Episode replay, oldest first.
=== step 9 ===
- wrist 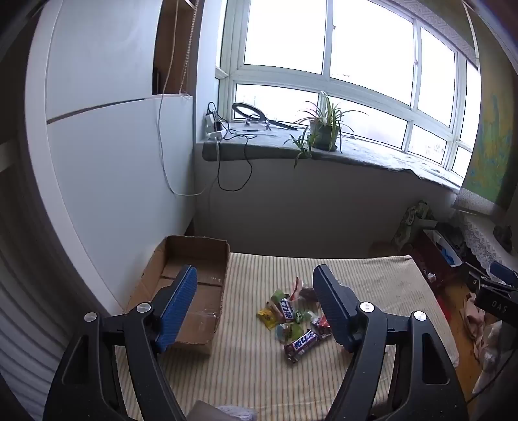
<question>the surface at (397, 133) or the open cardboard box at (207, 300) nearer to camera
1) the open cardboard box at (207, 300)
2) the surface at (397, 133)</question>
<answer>1)</answer>
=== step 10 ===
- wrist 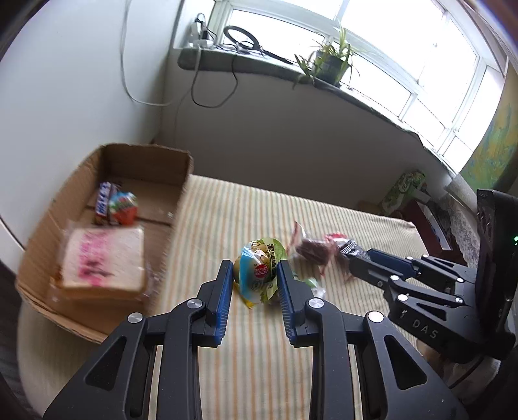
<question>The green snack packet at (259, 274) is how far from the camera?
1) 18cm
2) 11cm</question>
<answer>2)</answer>
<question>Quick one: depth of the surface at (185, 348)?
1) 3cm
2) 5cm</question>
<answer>2)</answer>
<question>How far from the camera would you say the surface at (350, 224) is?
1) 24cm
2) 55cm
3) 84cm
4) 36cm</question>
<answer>4)</answer>
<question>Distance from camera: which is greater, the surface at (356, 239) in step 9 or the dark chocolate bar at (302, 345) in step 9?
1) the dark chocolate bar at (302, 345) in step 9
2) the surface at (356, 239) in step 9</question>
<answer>2)</answer>
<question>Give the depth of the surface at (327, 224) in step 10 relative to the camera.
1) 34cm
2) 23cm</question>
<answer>1)</answer>
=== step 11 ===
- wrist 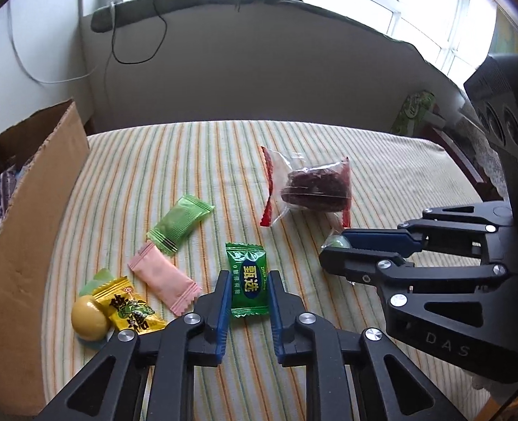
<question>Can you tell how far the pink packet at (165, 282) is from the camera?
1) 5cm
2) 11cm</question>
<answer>2)</answer>
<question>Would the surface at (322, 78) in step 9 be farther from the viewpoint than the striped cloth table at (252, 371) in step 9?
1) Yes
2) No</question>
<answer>1)</answer>
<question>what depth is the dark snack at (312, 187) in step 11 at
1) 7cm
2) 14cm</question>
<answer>2)</answer>
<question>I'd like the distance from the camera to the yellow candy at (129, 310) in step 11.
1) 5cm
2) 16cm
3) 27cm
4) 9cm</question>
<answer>4)</answer>
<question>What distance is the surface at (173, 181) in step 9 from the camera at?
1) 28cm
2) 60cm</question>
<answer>2)</answer>
